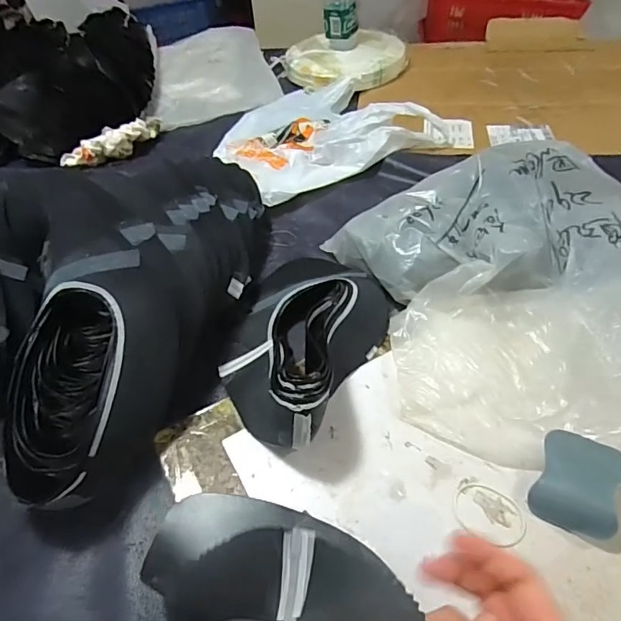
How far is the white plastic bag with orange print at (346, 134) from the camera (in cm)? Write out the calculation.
Edges: (214, 155), (449, 133)
Real size ≈ 38.7 cm
Size in the image = √((449 - 214)² + (155 - 133)²) = 236 px
Focal length ≈ 470 px
Depth = focal length · real size / size in the image = 470 · 38.7 / 236 = 77.1 cm
